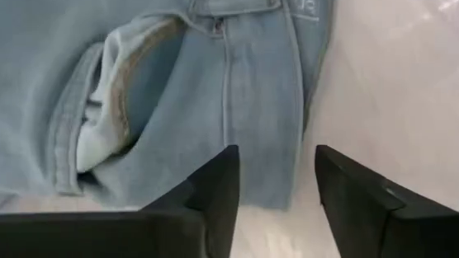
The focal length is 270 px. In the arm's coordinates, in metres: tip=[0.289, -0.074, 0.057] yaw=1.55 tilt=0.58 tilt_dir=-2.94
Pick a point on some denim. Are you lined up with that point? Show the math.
Denim: pixel (155, 55)
Where the gripper would land: (282, 162)
Offset right in the image: about -0.075 m
Offset up in the image: about 0.065 m
Image right, in the arm's axes = (cos(yaw), sin(yaw)) = (cos(1.55), sin(1.55)) = (0.021, 1.000)
Image up, in the arm's axes = (-sin(yaw), cos(yaw)) = (-1.000, 0.021)
Move = offset right * image right + offset up * image up = -0.075 * (0.021, 1.000) + 0.065 * (-1.000, 0.021) = (-0.067, -0.074) m
New position = tip + move = (0.289, -0.074) + (-0.067, -0.074) = (0.222, -0.148) m
Distance to move = sqrt((-0.067)^2 + (-0.074)^2) = 0.100 m
Lined up (within 0.02 m)? 0.100 >= 0.02, so no
